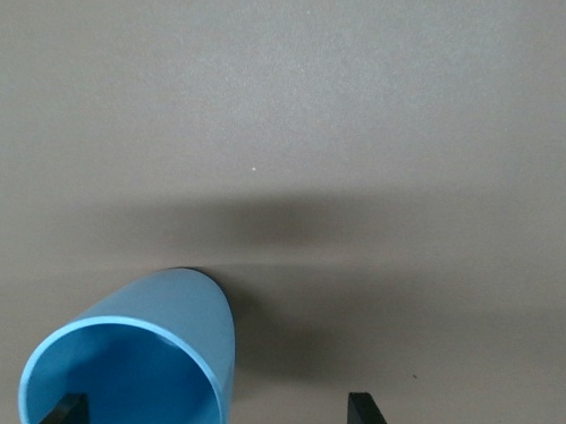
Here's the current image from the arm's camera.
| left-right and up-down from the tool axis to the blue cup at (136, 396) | 49 millimetres to the left, then 29 millimetres down |
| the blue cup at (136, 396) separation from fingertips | 87 millimetres |
